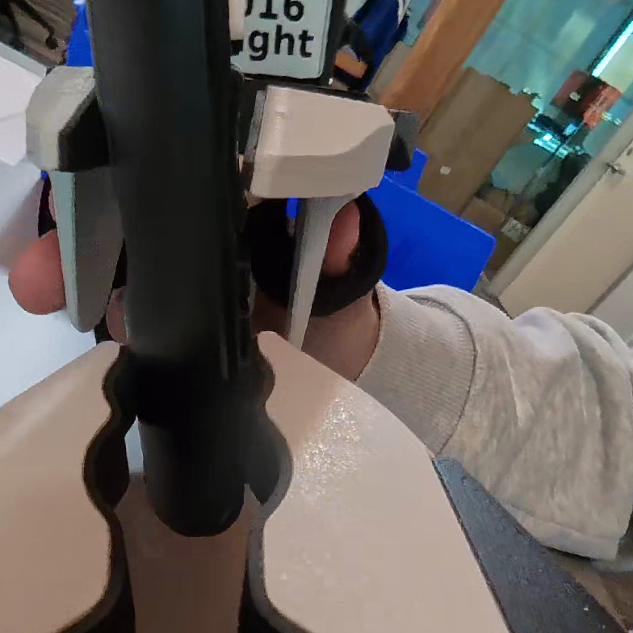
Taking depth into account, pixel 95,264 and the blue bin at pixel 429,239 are 305 mm apart.
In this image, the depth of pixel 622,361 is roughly 391 mm.
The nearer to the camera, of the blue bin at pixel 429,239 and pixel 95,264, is pixel 95,264.
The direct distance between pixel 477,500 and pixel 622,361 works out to 332 mm.
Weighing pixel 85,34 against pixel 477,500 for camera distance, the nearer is pixel 477,500.
